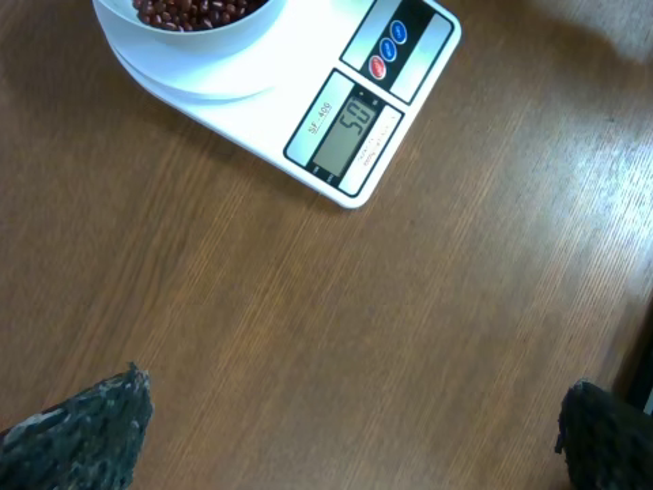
Tell me the along-axis distance from the gripper's tips to the scale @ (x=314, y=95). Answer in millimetres. Leave out the unit. 227
how far forward along the gripper's pointing direction is the grey display relative to the finger tips
Answer in millimetres. Leave out the unit. 225
remaining gripper advance to the bowl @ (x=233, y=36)? Answer in millimetres. Leave out the unit. 188
Which way to the bowl from the tool tip, left or right? left
Where do I need to move, side to side and up and down, to be pointing at the grey display? Answer in millimetres. left by 5, then up by 19
what correction lines the end effector up with the scale? horizontal and vertical
Answer in millimetres. left by 31, then up by 34
